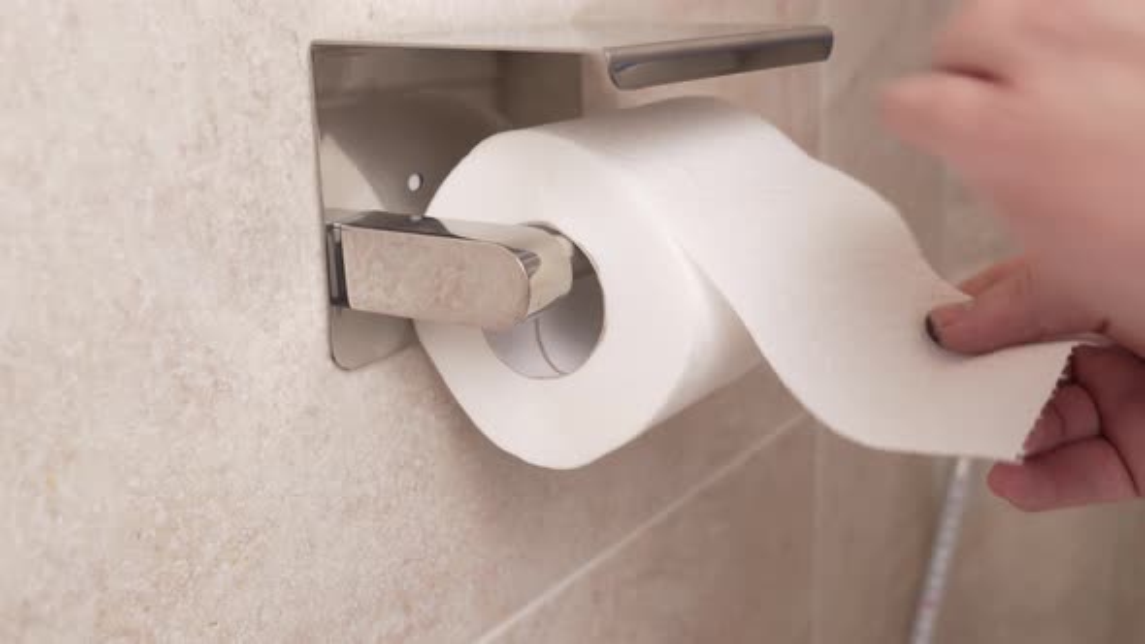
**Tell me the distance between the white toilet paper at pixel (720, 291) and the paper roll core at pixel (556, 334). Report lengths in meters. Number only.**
0.078

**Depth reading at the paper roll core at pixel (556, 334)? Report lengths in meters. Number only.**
0.560

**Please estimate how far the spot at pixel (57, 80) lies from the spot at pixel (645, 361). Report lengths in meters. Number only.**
0.177

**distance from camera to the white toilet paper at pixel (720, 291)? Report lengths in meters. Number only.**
0.499

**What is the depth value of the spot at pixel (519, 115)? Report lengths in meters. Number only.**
0.568

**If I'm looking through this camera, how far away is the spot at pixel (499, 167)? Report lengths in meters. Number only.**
0.512

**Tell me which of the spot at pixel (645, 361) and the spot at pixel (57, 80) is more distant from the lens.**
spot at pixel (645, 361)

